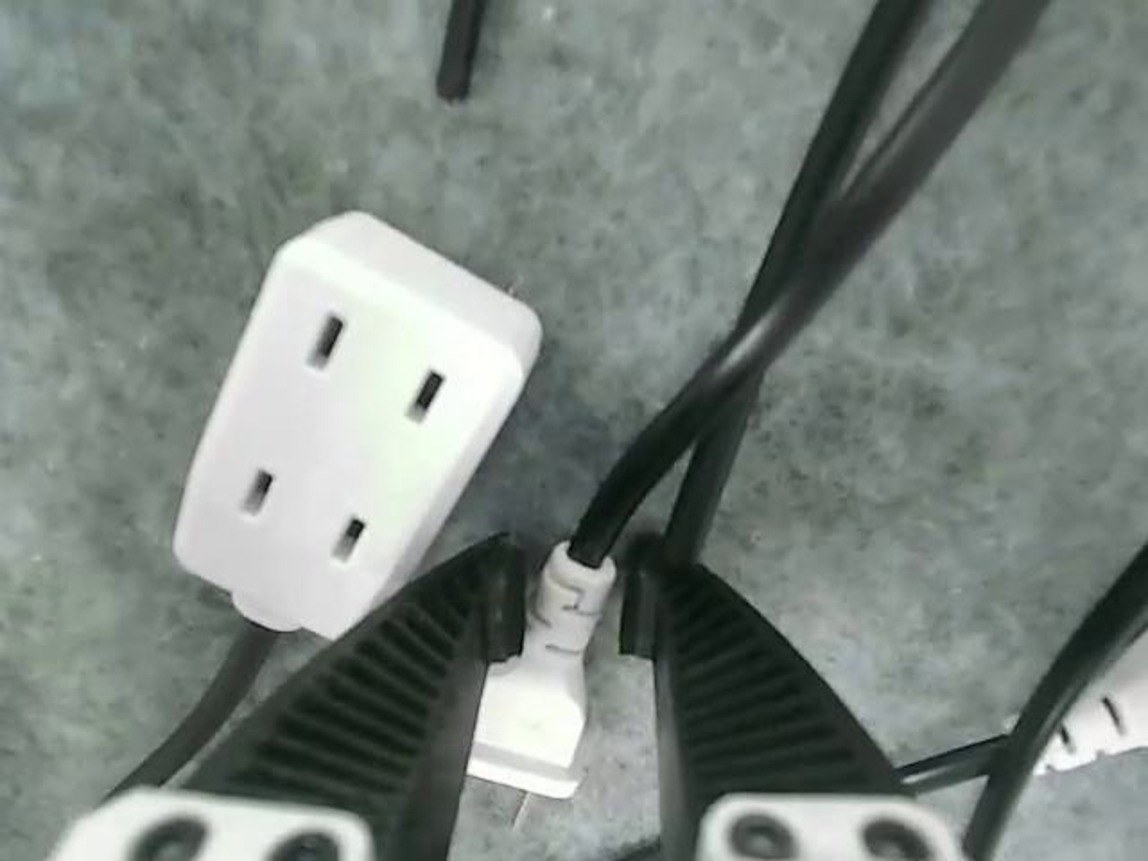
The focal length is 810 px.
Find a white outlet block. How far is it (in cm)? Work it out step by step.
Position in the image: (361, 420)
Opposite edges: (226, 375), (460, 492)
Size in pixels = √((460 - 226)² + (492 - 375)²) = 262 px
Physical size ≈ 2.9 cm
Distance from the camera = focal length × physical size / size in pixels = 810 × 2.9 / 262 = 9.0 cm
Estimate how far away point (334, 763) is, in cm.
7.9
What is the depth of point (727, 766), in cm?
8.1
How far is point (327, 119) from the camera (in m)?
0.098
